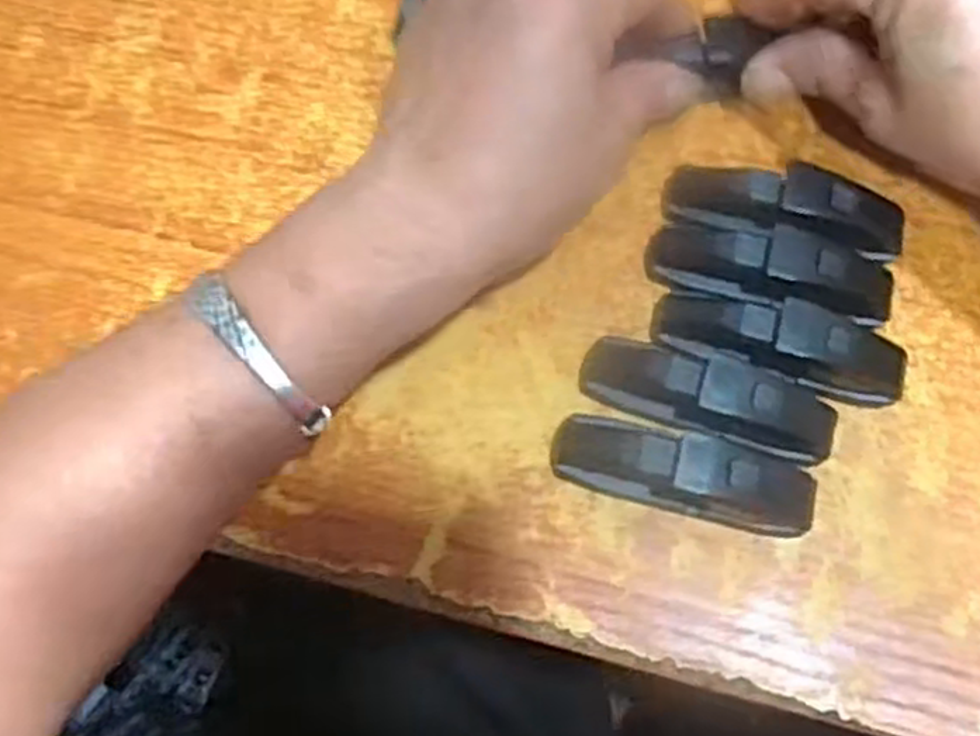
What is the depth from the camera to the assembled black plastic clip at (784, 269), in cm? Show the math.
Opposite edges: (648, 243), (893, 288)
Real size across the line of sight ≈ 7.7 cm
Apparent size = sqrt((893 - 648)^2 + (288 - 243)^2) = 249 px
Focal length ≈ 980 px
Distance = focal length * real size / apparent size = 980 * 7.7 / 249 = 30.3 cm
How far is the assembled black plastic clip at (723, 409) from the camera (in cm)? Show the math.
Opposite edges: (584, 358), (834, 432)
Real size across the line of sight ≈ 7.7 cm
Apparent size = sqrt((834 - 584)^2 + (432 - 358)^2) = 261 px
Distance = focal length * real size / apparent size = 980 * 7.7 / 261 = 28.9 cm
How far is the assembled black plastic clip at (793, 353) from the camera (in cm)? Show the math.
Opposite edges: (660, 298), (904, 379)
Real size across the line of sight ≈ 7.8 cm
Apparent size = sqrt((904 - 660)^2 + (379 - 298)^2) = 257 px
Distance = focal length * real size / apparent size = 980 * 7.8 / 257 = 29.7 cm
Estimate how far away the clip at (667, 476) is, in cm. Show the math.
Opposite edges: (553, 438), (814, 507)
Real size across the line of sight ≈ 7.8 cm
Apparent size = sqrt((814 - 553)^2 + (507 - 438)^2) = 270 px
Distance = focal length * real size / apparent size = 980 * 7.8 / 270 = 28.3 cm
